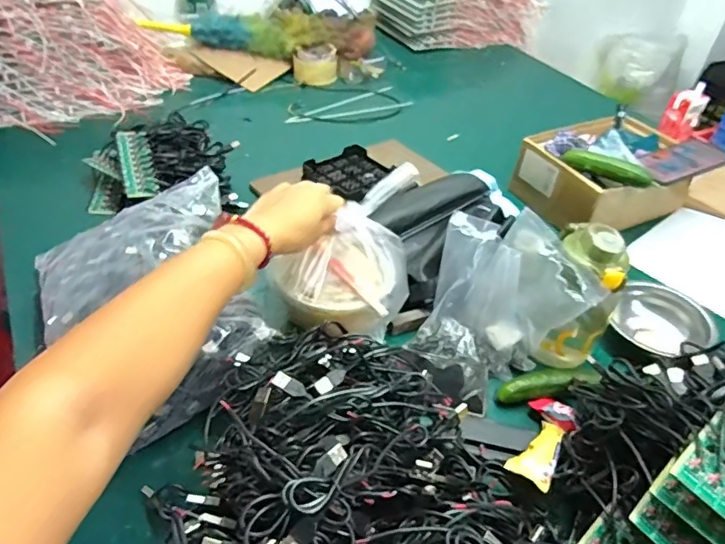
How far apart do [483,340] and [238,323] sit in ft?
0.93

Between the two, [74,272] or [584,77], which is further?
[584,77]

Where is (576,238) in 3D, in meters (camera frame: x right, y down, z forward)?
(0.227, -0.034, 0.557)

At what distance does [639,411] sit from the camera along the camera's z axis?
0.43 meters

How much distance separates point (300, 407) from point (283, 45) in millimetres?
977

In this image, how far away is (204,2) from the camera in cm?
118.6

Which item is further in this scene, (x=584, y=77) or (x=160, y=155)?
(x=584, y=77)

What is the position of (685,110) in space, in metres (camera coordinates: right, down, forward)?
(0.552, -0.275, 0.910)

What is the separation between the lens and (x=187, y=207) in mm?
661

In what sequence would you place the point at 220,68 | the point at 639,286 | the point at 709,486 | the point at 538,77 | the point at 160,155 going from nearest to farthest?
1. the point at 709,486
2. the point at 639,286
3. the point at 160,155
4. the point at 220,68
5. the point at 538,77

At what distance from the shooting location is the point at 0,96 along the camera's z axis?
937 millimetres

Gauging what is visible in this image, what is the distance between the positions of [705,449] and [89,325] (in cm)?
42.8

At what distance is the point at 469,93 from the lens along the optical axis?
1223mm

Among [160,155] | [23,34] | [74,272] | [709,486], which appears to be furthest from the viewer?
[23,34]

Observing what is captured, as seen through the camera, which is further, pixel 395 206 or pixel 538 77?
pixel 538 77

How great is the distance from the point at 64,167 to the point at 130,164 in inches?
10.69

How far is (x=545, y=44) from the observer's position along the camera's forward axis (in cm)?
199.9

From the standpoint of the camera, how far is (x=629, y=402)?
1.454ft

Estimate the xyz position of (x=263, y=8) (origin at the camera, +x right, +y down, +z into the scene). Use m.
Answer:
(-0.231, -0.611, 1.252)

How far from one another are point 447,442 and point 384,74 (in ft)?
3.15

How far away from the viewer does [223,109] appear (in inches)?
41.86

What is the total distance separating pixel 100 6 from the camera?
38.25 inches

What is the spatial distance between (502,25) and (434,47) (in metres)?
0.20
